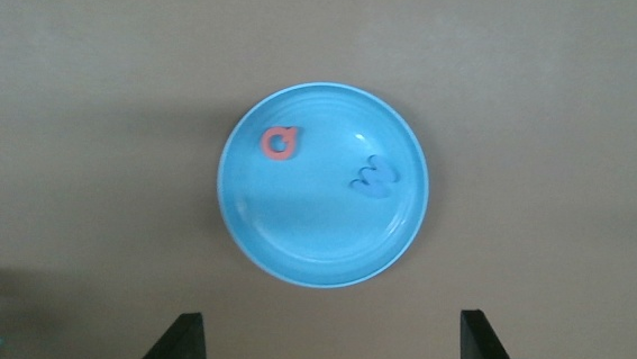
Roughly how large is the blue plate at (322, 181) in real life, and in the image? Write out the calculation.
Actual span ≈ 19.7 cm
Edges: (218, 185), (428, 185)
Apparent span = 428 - 218 = 210 px
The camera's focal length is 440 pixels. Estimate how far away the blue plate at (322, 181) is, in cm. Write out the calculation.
Depth = focal length * actual span / apparent span = 440 * 19.7 / 210 = 41.3 cm
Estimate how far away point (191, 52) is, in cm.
41.5
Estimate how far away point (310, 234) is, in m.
0.43
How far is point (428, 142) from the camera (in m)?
0.42
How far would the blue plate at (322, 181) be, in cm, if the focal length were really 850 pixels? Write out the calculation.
Depth = focal length * actual span / apparent span = 850 * 19.7 / 210 = 79.7 cm
